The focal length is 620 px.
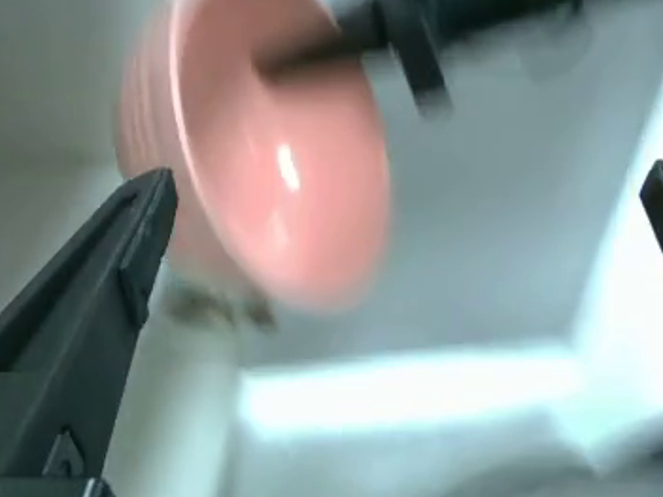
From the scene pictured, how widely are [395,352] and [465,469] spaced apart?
169 mm

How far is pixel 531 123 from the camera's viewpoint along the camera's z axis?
0.50 m

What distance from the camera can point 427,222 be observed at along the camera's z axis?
0.57 metres

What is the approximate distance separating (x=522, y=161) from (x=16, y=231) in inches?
15.93

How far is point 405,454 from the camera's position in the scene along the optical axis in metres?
0.75

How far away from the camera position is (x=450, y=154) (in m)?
0.52

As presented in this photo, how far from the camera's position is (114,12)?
41.6 cm

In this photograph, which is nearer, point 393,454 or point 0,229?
point 0,229

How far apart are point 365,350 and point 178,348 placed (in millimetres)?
201

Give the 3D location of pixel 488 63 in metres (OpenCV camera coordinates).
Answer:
(0.123, -0.145, 0.470)

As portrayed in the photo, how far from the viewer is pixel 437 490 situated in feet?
2.35

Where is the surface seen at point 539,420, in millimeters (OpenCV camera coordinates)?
(264, 217, 772)

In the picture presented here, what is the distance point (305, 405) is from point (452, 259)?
30.9 cm

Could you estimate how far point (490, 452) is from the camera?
2.446 feet

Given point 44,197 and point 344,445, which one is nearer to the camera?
point 44,197

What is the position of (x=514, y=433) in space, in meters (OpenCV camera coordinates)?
(0.229, 0.229, 0.761)

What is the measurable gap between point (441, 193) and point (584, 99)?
144mm

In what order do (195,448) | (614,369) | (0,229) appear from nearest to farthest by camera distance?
(0,229) < (195,448) < (614,369)

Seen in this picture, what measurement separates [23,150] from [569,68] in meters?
0.44

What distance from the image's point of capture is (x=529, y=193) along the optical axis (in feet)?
1.83

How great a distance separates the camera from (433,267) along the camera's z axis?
61.0 cm

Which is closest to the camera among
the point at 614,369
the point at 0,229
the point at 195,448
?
the point at 0,229

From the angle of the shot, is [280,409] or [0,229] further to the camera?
[280,409]
